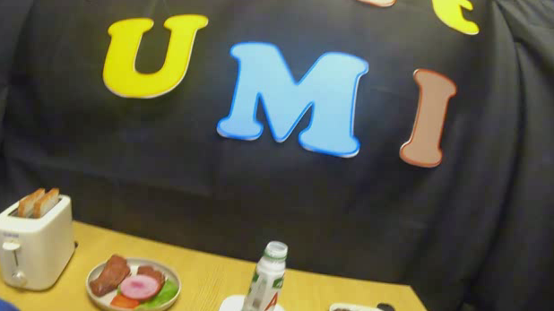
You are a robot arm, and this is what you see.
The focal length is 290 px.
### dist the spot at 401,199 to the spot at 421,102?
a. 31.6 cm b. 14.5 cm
a

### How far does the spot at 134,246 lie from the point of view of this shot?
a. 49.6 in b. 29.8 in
b

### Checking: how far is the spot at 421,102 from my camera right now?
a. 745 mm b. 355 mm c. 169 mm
a

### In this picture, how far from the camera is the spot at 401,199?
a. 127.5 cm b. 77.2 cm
b

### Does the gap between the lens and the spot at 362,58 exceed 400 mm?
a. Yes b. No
a

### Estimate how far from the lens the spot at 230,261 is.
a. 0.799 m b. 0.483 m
a

